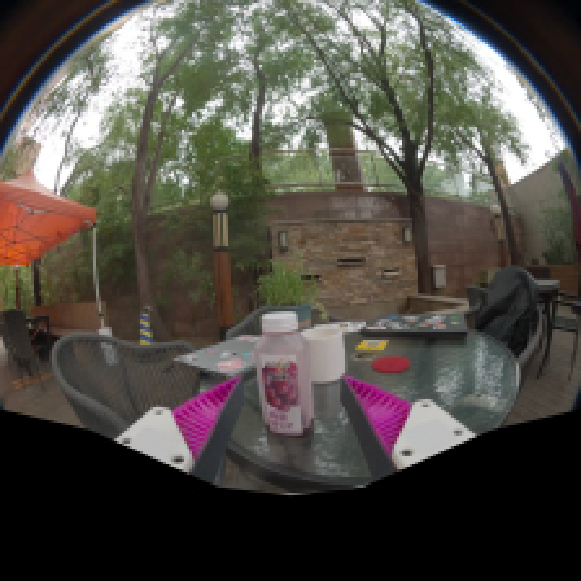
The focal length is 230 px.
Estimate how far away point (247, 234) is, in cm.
305.7
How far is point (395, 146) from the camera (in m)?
3.236
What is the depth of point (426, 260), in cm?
362.7
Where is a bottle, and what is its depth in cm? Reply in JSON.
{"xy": [281, 356], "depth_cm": 22.9}
